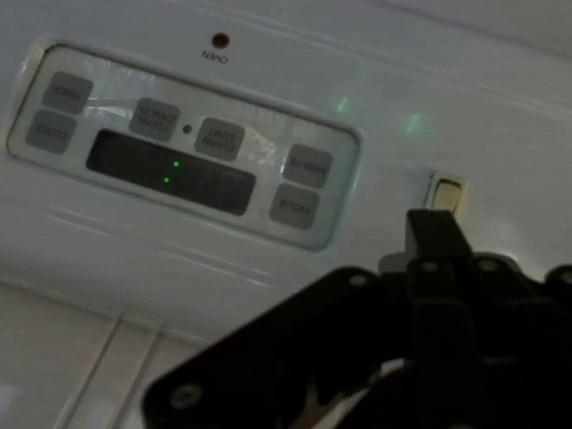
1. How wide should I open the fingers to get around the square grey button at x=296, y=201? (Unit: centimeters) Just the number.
2
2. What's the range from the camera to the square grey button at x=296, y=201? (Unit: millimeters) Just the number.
216
